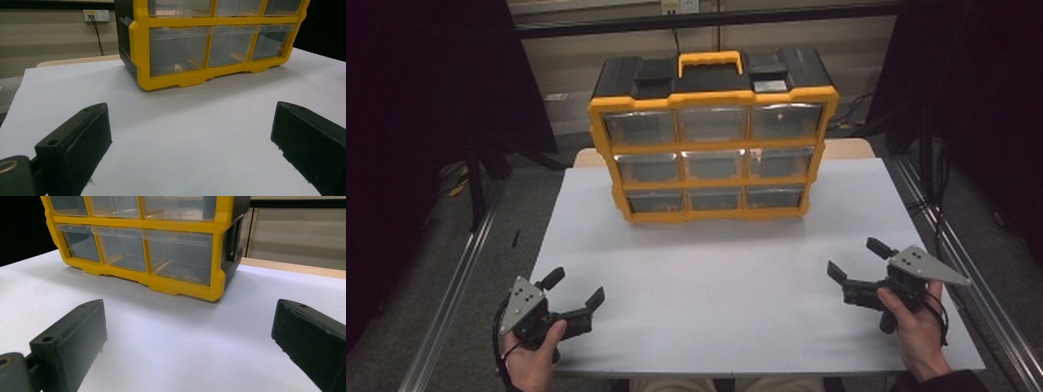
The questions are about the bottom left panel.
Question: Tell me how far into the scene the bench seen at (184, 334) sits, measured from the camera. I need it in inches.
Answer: 9.0in

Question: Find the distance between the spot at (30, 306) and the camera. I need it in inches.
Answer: 11.9in

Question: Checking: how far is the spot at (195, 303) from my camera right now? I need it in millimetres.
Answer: 285mm

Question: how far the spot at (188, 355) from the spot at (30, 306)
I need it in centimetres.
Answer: 28.4cm

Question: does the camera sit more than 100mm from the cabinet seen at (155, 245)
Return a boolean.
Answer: True

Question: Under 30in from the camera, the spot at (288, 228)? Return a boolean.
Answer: False

